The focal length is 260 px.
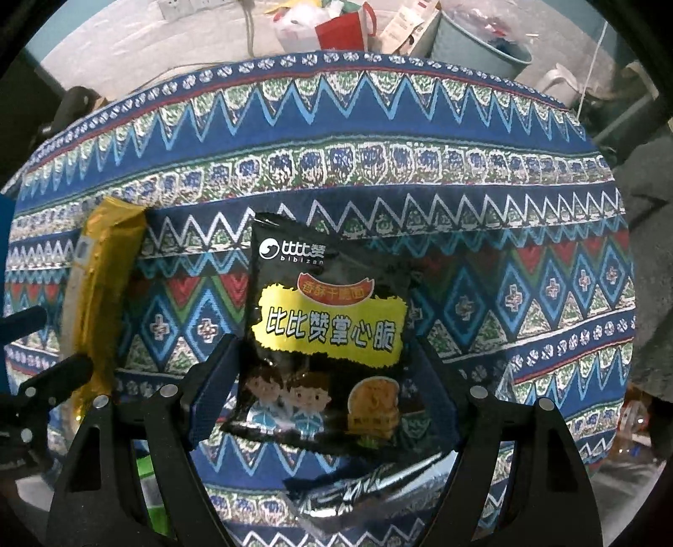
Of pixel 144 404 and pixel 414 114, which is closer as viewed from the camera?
pixel 144 404

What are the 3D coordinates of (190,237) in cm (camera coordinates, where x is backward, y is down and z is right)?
(-13.5, -2.0, -7.9)

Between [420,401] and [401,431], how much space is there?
0.021 meters

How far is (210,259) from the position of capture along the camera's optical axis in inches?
5.30

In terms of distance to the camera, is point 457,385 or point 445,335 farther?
point 445,335

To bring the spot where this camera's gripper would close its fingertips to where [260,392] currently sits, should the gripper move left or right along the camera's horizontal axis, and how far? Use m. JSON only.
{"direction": "left", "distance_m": 0.030}

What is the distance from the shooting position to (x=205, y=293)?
0.436 feet

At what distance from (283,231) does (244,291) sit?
0.040 meters

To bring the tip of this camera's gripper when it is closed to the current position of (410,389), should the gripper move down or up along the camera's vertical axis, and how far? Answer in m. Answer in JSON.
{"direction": "down", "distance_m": 0.027}

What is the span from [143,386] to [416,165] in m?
0.217

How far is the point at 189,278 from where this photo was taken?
0.133 metres

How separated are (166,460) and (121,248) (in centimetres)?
12.6

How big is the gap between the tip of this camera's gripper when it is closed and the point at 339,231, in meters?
0.059

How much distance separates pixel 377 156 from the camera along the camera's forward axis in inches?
5.34

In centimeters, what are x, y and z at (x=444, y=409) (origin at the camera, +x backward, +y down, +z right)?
(-7.0, 4.5, 3.9)

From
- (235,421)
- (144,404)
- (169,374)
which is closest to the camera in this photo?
(144,404)

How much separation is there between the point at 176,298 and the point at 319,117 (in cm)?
13.4

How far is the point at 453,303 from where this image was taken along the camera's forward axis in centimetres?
13.1

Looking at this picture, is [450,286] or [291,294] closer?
[291,294]

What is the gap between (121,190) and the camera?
0.440 feet

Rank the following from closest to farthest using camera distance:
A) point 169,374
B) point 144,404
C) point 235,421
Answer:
point 144,404 < point 235,421 < point 169,374

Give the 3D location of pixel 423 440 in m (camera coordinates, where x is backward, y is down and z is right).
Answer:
(-0.118, 0.097, 0.056)

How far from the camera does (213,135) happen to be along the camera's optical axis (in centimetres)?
13.5

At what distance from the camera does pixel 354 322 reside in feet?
0.342

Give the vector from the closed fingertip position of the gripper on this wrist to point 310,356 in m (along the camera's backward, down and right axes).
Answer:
(0.026, -0.002, -0.008)

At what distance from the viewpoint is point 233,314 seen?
0.132 meters

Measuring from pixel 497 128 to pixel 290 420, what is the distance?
21.8 centimetres
